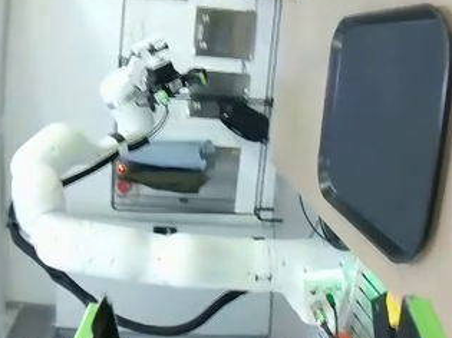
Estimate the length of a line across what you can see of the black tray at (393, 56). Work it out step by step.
True size ≈ 26.5 cm
Opposite edges: (372, 243), (398, 9)
Size in pixels = √((398 − 372)² + (243 − 9)²) = 235 px
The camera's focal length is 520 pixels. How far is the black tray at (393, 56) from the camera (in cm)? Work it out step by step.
Depth = focal length × true size ÷ size in pixels = 520 × 26.5 ÷ 235 = 58.6 cm
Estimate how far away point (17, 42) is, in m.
4.00
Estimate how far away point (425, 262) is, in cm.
48.2
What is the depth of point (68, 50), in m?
4.08
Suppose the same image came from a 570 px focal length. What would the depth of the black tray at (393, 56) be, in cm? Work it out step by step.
Depth = focal length × true size ÷ size in pixels = 570 × 26.5 ÷ 235 = 64.3 cm
